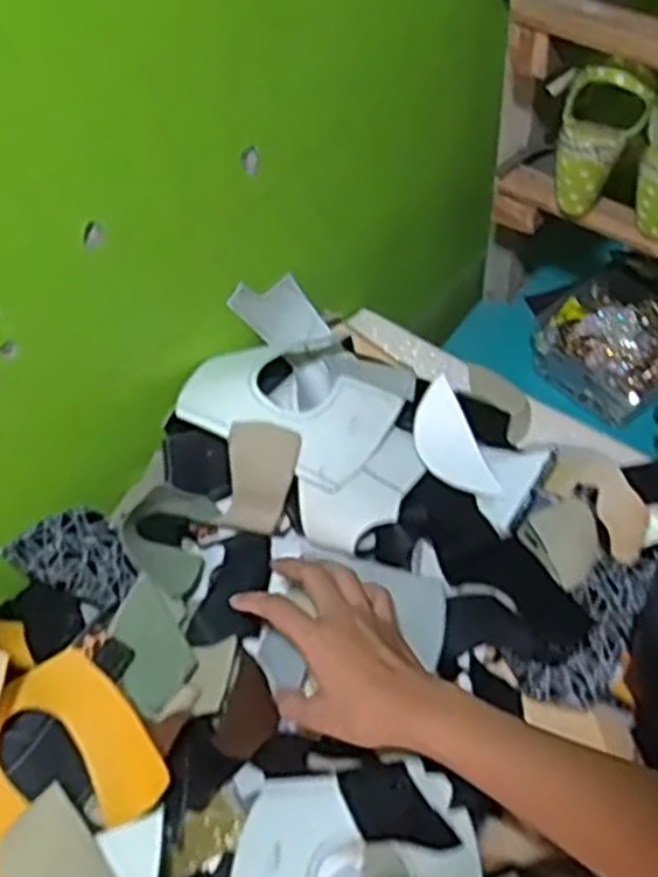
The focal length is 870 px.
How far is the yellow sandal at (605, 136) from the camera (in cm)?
84.5
